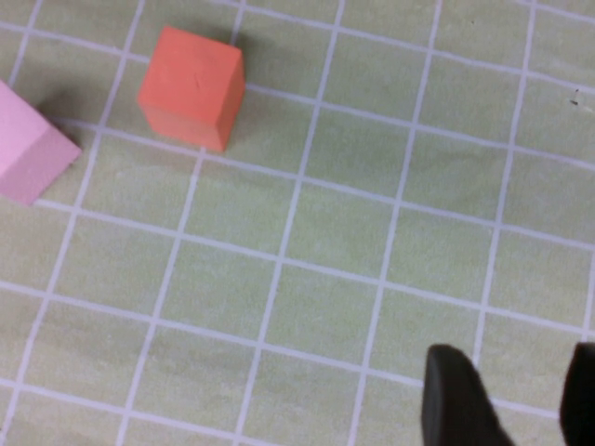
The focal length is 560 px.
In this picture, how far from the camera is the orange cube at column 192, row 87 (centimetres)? 23.6 centimetres
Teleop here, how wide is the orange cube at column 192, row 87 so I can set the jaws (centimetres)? 4.5 centimetres
